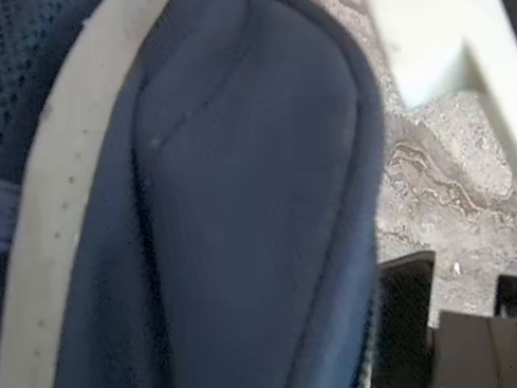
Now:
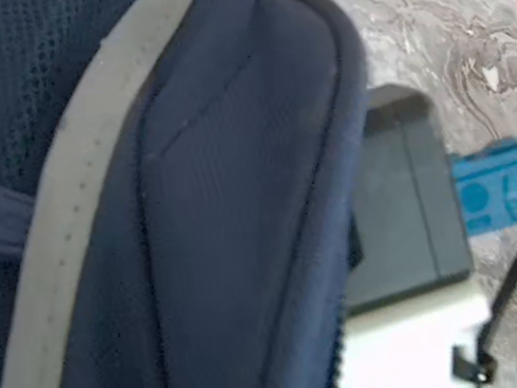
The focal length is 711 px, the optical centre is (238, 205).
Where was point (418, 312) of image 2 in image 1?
moved
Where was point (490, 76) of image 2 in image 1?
hidden
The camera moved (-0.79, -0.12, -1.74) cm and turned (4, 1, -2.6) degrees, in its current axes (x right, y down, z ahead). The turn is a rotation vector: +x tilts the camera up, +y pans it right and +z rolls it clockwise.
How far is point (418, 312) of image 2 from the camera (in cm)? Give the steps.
In image 1: it moved, so can't triangulate
Depth ≈ 10.9 cm
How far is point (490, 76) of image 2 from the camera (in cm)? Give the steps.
In image 1: hidden, so can't triangulate
Depth ≈ 53.7 cm
